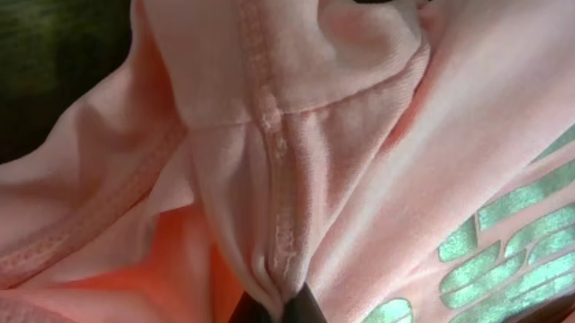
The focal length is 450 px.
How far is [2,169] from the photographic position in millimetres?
88

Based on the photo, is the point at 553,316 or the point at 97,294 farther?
the point at 553,316

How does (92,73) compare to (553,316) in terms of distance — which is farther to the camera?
(553,316)

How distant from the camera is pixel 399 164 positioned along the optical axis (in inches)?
4.58

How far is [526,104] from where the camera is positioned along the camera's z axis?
123mm

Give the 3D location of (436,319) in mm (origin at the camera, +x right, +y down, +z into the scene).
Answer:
(51, 54, 153)

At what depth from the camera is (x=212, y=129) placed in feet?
0.302

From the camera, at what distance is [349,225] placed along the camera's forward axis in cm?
11.6

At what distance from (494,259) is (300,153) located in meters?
0.094

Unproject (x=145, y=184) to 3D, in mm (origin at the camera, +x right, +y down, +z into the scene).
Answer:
(-31, 5, 98)

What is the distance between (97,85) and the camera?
8.9 centimetres

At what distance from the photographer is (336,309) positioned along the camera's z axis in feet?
0.422

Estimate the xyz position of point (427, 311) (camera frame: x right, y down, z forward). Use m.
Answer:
(0.047, 0.050, 0.150)

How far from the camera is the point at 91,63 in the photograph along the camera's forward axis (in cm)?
8.9

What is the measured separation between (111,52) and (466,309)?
0.461 ft

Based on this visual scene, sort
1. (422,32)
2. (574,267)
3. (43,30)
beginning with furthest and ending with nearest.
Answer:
(574,267)
(422,32)
(43,30)

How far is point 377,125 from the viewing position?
0.101 metres

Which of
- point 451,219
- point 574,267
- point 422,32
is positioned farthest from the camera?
point 574,267

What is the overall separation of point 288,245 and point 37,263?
0.056 meters

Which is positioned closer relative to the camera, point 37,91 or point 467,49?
point 37,91

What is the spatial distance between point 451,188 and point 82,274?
97mm

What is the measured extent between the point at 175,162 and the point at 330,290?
0.059 metres
